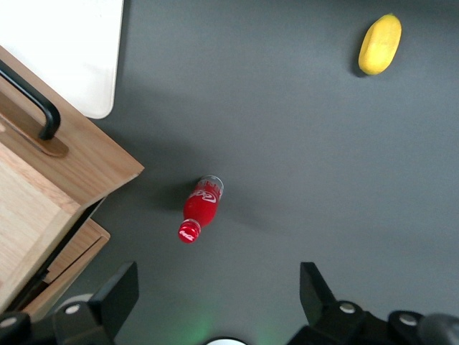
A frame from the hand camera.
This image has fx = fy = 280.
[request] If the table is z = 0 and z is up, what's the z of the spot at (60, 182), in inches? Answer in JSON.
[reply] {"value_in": 11.9}
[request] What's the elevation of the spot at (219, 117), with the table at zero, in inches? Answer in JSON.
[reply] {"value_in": 0.0}
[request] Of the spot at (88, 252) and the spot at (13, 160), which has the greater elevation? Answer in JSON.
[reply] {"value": "spot at (13, 160)"}
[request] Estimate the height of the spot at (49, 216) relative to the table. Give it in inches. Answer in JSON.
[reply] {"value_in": 11.9}
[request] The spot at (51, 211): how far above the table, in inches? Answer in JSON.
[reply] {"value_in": 12.0}
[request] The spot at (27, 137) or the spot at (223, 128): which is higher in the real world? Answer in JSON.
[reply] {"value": "spot at (27, 137)"}
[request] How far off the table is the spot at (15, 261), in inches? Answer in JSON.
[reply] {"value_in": 11.6}
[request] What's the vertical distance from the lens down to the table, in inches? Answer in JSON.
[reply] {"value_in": 20.5}
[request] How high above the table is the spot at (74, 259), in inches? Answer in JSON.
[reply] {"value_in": 4.4}
